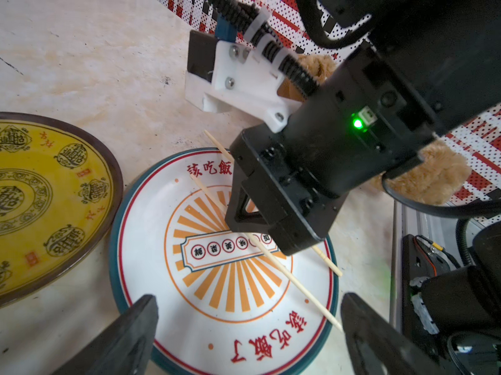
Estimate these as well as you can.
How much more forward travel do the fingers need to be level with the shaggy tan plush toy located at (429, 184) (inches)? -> 5.2 inches
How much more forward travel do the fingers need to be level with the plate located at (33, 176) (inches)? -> 3.6 inches
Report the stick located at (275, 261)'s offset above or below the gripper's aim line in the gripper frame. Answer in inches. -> down by 2.5 inches
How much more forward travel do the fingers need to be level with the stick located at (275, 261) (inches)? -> 3.4 inches
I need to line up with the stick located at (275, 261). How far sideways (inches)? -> right by 1.0 inches
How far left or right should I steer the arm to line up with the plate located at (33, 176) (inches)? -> left by 6.8 inches
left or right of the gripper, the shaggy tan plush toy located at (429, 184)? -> right
